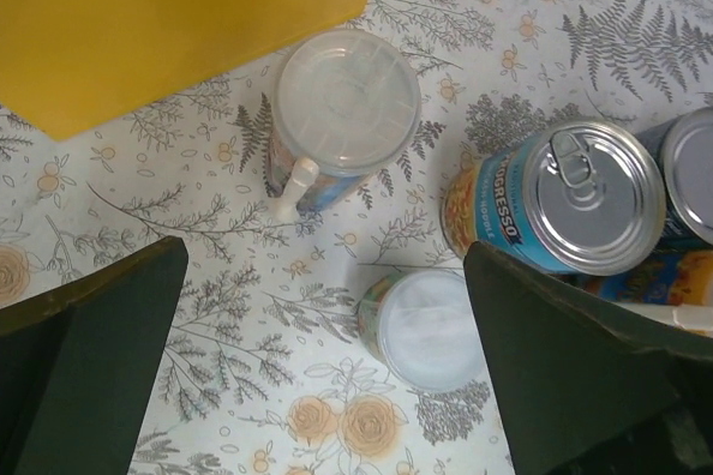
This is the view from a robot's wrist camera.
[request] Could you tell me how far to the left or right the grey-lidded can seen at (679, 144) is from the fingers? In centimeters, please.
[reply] Just about 20.4 centimeters right.
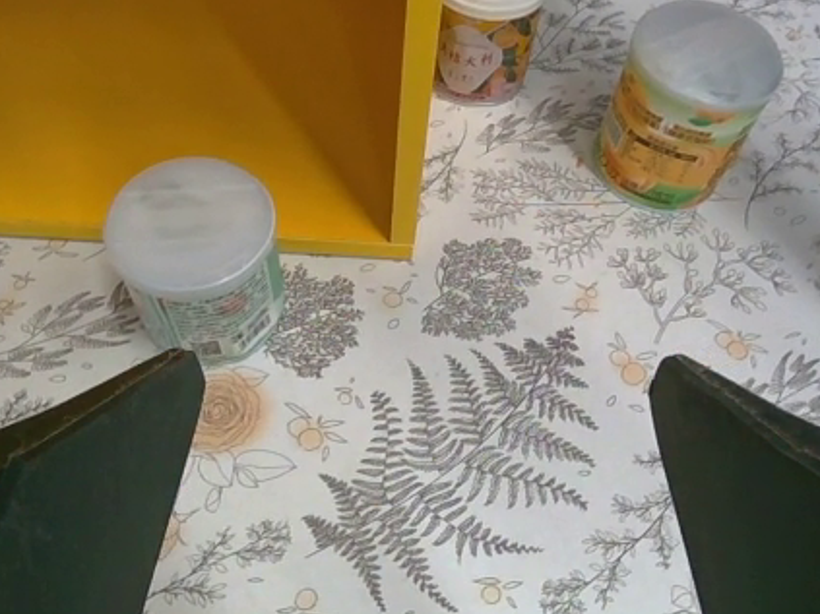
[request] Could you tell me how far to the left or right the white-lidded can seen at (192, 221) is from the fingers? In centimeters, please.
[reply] Just about 9.4 centimeters left.
